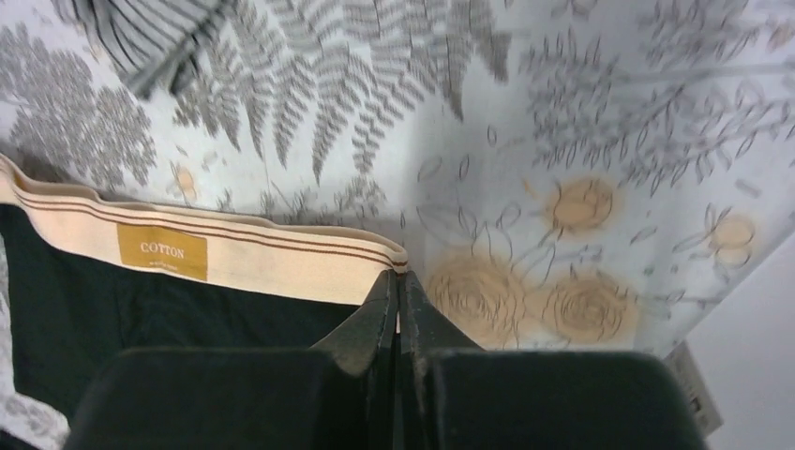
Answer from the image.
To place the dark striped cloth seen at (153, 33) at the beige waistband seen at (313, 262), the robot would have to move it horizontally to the right in the image.
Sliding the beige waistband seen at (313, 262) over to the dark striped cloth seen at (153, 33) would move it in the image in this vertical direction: up.
